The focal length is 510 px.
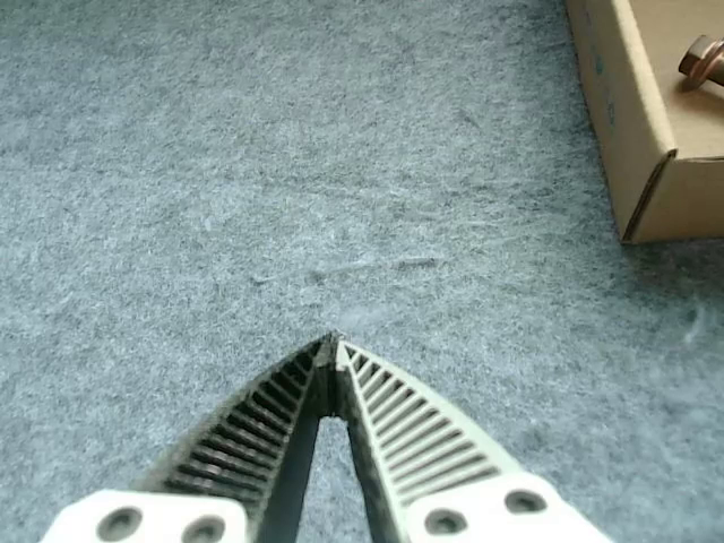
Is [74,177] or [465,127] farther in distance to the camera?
[74,177]

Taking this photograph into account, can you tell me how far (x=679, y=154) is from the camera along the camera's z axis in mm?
137

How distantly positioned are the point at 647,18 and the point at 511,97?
0.216 ft

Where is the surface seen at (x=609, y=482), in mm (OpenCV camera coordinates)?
(72, 62, 150)

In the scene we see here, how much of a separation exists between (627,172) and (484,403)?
0.088 meters

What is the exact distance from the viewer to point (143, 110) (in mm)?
279

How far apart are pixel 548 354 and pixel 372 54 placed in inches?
6.63

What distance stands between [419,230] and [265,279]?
66 millimetres

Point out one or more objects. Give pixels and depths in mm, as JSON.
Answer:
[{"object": "box", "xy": [634, 135], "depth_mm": 156}]

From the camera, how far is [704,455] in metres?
0.147

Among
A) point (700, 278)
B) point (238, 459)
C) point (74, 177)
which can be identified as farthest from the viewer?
point (74, 177)

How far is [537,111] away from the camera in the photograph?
214 millimetres

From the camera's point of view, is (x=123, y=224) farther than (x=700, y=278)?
Yes

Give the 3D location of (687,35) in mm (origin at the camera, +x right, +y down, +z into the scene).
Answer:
(134, -97, 209)

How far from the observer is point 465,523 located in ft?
0.240

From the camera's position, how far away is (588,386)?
163 mm

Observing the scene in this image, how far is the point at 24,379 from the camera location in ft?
0.719

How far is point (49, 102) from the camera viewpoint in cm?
30.5
